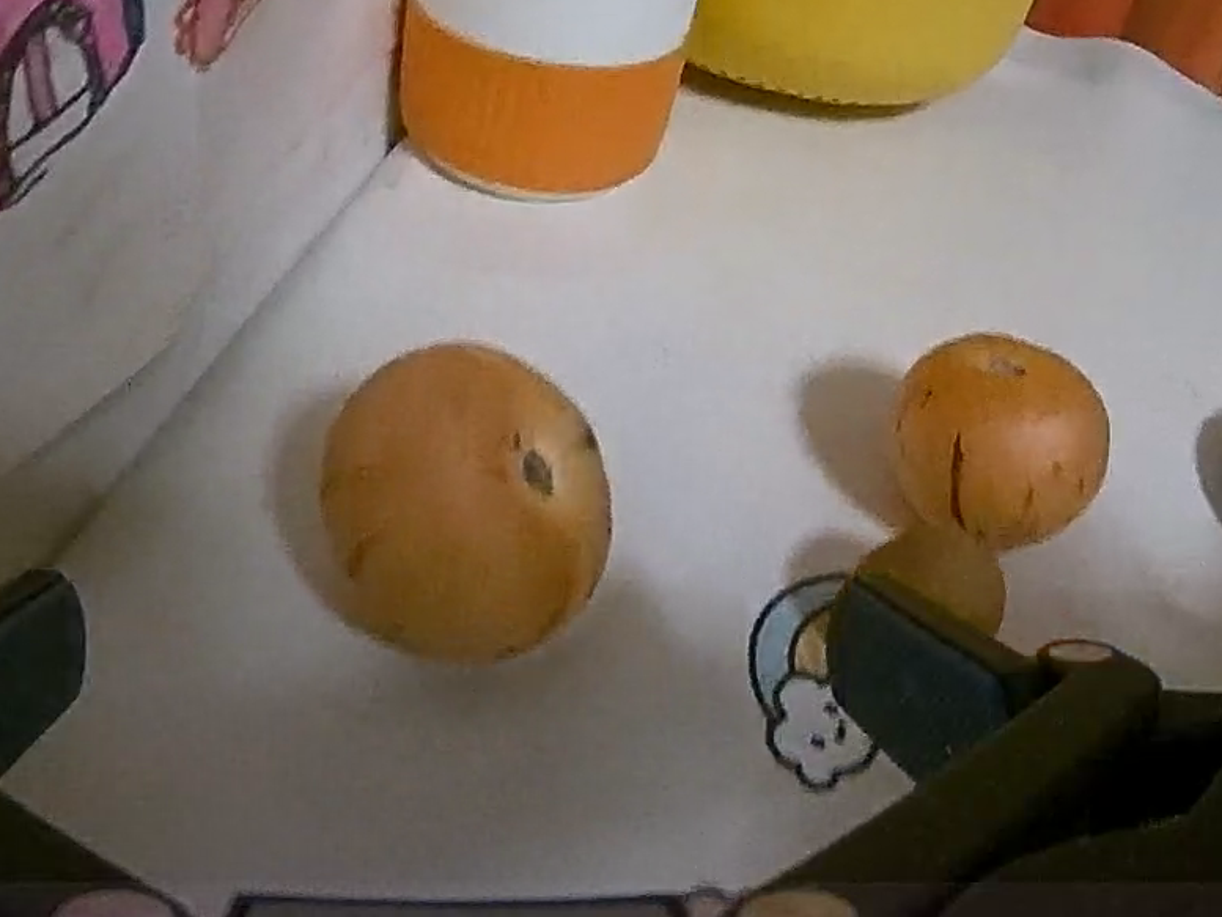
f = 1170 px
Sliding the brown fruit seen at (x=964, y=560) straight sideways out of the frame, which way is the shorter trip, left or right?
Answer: right
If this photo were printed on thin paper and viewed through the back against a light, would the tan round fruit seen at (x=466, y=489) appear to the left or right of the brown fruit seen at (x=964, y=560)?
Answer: right
